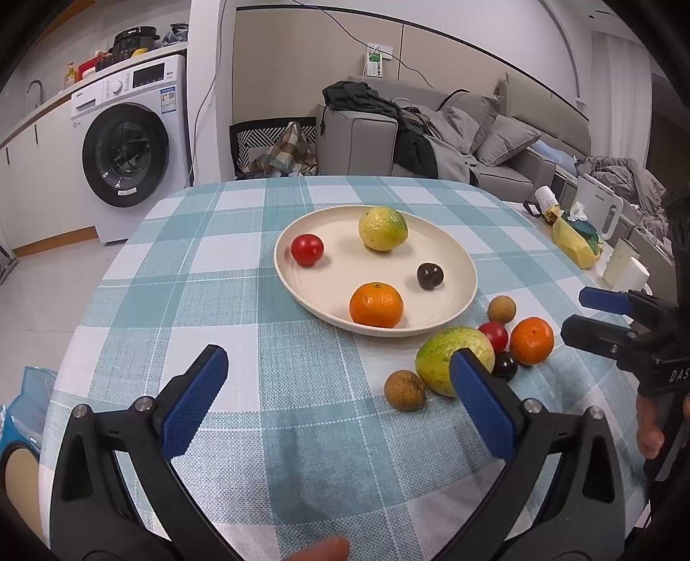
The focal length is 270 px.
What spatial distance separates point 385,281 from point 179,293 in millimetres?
201

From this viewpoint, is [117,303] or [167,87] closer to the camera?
[117,303]

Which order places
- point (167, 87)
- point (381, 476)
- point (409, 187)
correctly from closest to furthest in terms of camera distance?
1. point (381, 476)
2. point (409, 187)
3. point (167, 87)

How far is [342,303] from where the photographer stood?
22.5 centimetres

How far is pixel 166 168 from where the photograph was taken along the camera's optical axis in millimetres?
917

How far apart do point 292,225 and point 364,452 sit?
0.225 metres

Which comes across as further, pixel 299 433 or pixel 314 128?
pixel 314 128

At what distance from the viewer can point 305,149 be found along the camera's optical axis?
152.0cm

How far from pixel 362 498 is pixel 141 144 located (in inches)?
58.39

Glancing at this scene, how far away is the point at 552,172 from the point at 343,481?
1.906 m

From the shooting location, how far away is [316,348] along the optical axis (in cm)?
19.3

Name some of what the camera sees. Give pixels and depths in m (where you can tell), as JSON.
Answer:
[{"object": "dark plum", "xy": [430, 275], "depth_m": 0.236}, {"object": "yellow bag", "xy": [576, 242]}, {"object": "washing machine", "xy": [130, 147], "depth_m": 0.956}, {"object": "small tomato", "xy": [307, 249], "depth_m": 0.244}, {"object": "yellow-green citrus", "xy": [383, 228], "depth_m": 0.260}, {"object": "mandarin", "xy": [376, 304], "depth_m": 0.183}]

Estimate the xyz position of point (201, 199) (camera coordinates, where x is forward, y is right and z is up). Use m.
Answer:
(0.392, -0.228, 0.119)

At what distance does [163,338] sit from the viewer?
18.1 cm

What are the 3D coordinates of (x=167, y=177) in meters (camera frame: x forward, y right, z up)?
(0.954, -0.762, 0.418)

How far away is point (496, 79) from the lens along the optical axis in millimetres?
1474

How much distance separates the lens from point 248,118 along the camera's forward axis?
1403mm

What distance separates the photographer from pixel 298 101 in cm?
140.7
